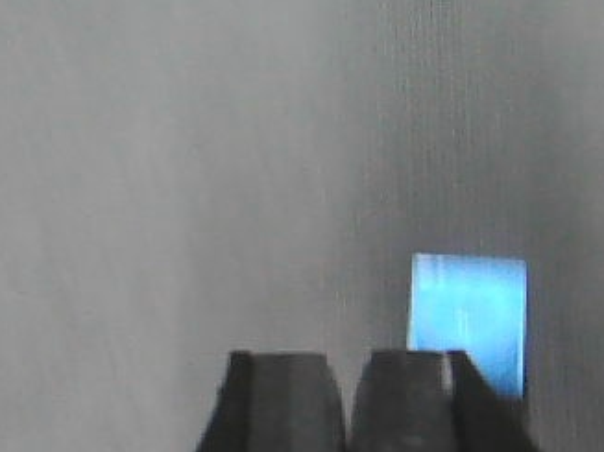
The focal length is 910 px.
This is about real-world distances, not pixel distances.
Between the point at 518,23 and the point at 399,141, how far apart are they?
0.055m

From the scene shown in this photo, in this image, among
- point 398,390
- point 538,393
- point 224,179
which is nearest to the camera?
point 398,390

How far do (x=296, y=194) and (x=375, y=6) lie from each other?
69 mm

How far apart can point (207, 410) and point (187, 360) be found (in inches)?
0.65

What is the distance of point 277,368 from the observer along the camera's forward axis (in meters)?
0.116

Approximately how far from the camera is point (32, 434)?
290 millimetres

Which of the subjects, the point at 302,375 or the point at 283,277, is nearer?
the point at 302,375

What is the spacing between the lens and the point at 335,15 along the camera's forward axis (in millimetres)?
305

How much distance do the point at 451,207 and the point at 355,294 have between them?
4.1 cm

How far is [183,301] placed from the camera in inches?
11.53

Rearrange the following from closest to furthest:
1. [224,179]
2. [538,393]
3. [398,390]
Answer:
[398,390]
[538,393]
[224,179]

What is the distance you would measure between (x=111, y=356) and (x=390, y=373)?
0.193 meters

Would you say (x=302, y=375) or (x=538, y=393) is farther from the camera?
(x=538, y=393)

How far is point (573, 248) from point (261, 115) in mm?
109

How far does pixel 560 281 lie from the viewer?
0.281 metres

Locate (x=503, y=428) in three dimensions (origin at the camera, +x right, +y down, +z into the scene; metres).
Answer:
(0.022, 0.022, 0.101)

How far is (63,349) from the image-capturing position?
295 millimetres

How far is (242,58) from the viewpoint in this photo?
1.011 feet

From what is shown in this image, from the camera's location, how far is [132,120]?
310 mm

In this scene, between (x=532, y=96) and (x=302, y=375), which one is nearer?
(x=302, y=375)

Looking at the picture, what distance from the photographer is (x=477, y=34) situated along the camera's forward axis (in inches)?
11.69

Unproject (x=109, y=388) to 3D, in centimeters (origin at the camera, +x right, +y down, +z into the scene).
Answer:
(-5.9, 5.0, 28.9)

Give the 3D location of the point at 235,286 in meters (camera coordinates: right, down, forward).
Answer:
(-0.021, 0.019, 0.292)
